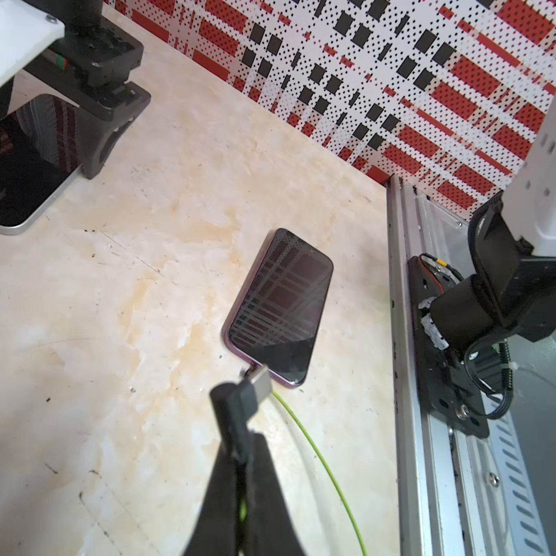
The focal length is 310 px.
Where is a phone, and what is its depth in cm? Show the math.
Location: (271, 329)
Opposite edges: (247, 287), (320, 323)
Span in pixels = sqrt((320 - 247)**2 + (323 - 287)**2) = 81 px
Physical span ~ 7.2 cm
Depth = focal length * physical span / span in pixels = 310 * 7.2 / 81 = 27.6 cm
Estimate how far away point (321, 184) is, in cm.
43.4
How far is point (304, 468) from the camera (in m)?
0.210
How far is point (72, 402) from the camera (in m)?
0.178
